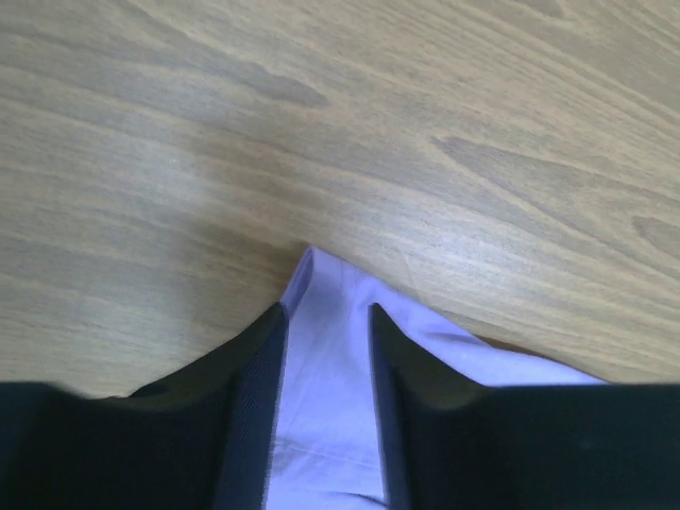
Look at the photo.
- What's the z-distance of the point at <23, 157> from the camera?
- That's 14.8 centimetres.
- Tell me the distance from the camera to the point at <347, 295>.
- 16.7 centimetres.
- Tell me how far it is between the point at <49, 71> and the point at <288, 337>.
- Somewhere around 13.0 centimetres.
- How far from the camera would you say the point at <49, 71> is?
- It's 14.5 centimetres away.
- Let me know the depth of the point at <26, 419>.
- About 3.2 centimetres from the camera.
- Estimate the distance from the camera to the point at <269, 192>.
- That's 17.1 centimetres.
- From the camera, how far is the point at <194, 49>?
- Maybe 15.4 centimetres.
